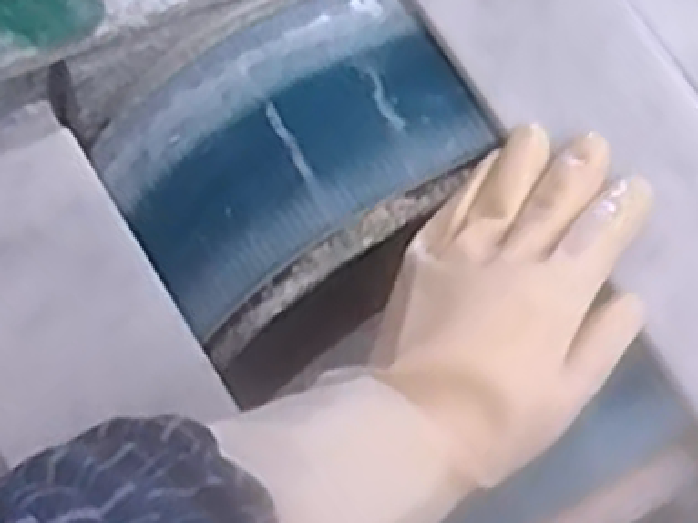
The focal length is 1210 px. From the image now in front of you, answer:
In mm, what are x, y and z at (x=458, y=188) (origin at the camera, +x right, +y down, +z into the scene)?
(51, -34, 556)

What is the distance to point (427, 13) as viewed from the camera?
1.952 ft

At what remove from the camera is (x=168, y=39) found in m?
0.64

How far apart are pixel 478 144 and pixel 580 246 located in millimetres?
82

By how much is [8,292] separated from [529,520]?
0.865ft

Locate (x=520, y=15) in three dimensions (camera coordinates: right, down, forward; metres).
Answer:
(0.085, -0.121, 0.593)

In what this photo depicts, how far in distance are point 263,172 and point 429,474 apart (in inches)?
7.49

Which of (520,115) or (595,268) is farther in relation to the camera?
(520,115)

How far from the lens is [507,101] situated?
57.7 centimetres

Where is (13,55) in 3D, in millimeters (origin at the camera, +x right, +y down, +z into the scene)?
(-162, -100, 600)

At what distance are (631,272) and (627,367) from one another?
44 millimetres

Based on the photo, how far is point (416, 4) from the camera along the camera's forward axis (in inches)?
23.55

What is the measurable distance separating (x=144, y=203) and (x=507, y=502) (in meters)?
0.23

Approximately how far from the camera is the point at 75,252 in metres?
0.59

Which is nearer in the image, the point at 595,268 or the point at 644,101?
the point at 595,268

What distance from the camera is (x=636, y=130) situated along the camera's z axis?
571 mm

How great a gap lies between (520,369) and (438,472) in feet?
0.20

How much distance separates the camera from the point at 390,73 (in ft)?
1.93

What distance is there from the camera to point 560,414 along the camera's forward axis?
1.635 feet

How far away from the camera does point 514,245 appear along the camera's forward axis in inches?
20.62
